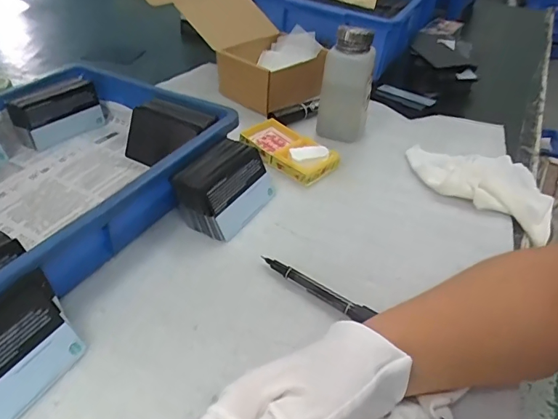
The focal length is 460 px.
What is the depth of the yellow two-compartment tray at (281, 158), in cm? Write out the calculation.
Opposite edges: (246, 129), (329, 173)
Physical span ~ 10.6 cm
Span in the image = sqrt((329 - 246)**2 + (173 - 129)**2) = 94 px
Distance = focal length * physical span / span in the image = 460 * 10.6 / 94 = 51.9 cm
